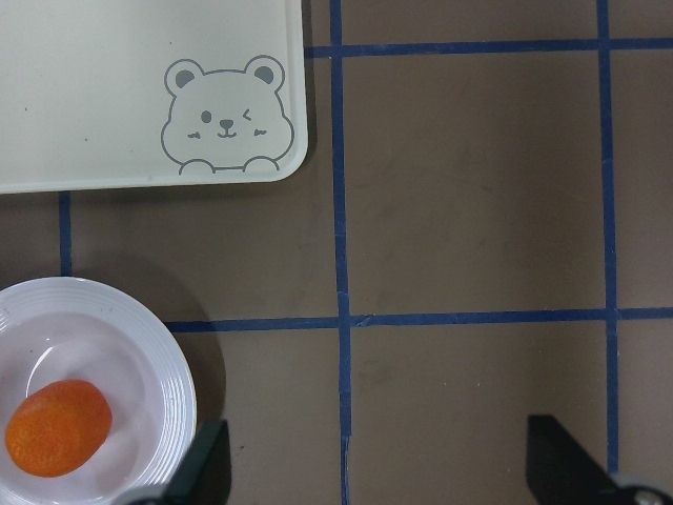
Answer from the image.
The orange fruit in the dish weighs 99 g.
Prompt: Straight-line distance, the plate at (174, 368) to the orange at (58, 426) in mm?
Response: It's about 92 mm.

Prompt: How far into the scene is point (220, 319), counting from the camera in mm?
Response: Around 437 mm.

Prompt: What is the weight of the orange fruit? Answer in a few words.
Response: 99 g

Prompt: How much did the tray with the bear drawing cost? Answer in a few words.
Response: Can't tell from the photo.

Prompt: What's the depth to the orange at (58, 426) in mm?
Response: About 370 mm from the camera.

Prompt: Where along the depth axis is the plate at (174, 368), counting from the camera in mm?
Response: Roughly 409 mm.

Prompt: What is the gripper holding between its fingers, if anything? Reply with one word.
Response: Nothing

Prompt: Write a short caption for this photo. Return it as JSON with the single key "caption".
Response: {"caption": "A brown surface marked with a blue grid, with a white dish holding an orange fruit and a white tray with a bear drawing"}

